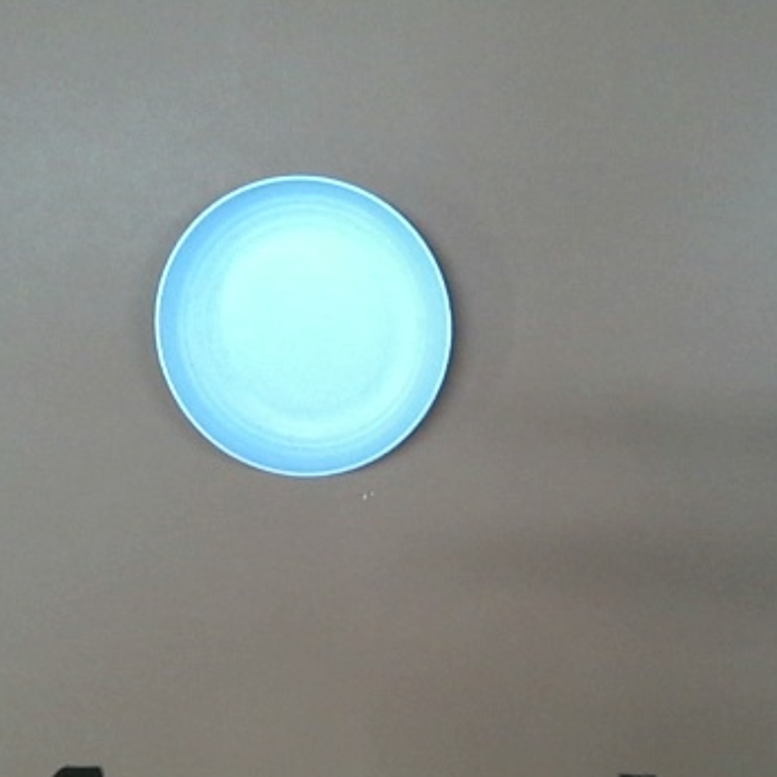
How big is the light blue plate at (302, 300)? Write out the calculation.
Real size ~ 19.7 cm
Opposite edges: (303, 177), (303, 474)
Size in pixels = 474 - 177 = 297 px
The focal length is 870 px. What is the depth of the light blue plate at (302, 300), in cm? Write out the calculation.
Depth = focal length * real size / size in pixels = 870 * 19.7 / 297 = 57.7 cm
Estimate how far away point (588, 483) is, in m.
0.625
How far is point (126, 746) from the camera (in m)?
0.681
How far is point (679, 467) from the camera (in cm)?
62.1
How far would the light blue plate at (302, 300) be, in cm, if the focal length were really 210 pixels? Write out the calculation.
Depth = focal length * real size / size in pixels = 210 * 19.7 / 297 = 13.9 cm
